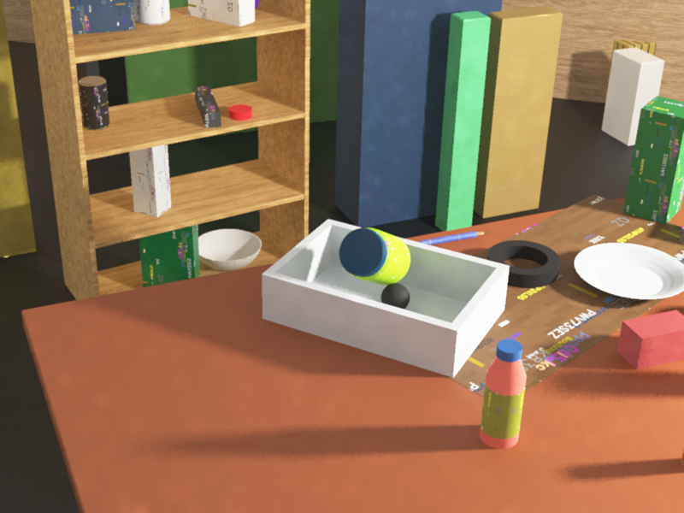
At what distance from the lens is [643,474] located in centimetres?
124.9

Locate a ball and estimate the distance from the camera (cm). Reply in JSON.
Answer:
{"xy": [396, 296], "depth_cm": 152.5}

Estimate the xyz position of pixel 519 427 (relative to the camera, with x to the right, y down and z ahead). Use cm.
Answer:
(21.8, 21.1, 128.9)

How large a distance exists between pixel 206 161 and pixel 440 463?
2.548 meters

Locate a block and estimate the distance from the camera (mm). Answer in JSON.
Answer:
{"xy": [652, 339], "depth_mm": 1423}

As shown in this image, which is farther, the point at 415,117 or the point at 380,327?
the point at 415,117

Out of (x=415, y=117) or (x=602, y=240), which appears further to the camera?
(x=415, y=117)

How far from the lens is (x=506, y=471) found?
1.249 meters

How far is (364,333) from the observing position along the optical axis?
1.453 m

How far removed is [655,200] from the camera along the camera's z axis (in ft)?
5.971

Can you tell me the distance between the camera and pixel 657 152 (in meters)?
1.783

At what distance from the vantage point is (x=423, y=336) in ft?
4.617

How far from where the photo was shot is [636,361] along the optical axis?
56.56 inches

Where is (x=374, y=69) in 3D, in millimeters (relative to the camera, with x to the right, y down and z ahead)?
(92, -535, 3004)

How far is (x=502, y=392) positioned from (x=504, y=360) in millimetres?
41

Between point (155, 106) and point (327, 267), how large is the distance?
4.180ft

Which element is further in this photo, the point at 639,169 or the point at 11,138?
the point at 11,138

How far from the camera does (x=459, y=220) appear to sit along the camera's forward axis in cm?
320.7

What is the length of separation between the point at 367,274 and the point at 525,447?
332mm
